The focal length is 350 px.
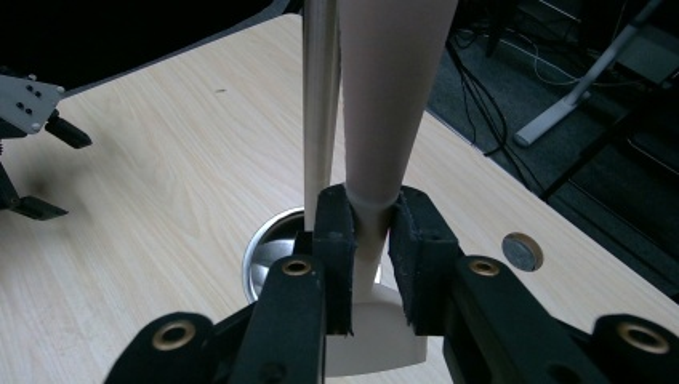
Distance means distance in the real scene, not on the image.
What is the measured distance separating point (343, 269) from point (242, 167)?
384 millimetres

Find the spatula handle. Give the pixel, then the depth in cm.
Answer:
(383,103), 6.4 cm

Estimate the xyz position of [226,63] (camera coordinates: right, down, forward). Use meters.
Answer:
(-0.175, -0.200, 0.540)

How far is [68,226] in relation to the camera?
0.38 m

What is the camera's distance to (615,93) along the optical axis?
157.5cm

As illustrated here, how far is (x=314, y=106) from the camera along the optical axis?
0.20 m

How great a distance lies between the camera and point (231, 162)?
440 mm

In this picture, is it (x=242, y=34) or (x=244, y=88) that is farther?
(x=242, y=34)

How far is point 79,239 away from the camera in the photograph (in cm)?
37.1

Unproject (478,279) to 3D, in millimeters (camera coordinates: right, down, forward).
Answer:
(27, 17, 68)

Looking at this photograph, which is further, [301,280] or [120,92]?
[120,92]

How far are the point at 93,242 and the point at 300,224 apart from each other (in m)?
0.22

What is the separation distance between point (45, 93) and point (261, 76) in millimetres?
282

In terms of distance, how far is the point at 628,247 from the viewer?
3.775 feet

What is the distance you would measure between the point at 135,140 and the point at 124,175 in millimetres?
56

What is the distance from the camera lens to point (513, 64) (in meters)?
1.63

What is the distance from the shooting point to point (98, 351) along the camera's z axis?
314mm

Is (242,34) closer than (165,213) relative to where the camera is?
No
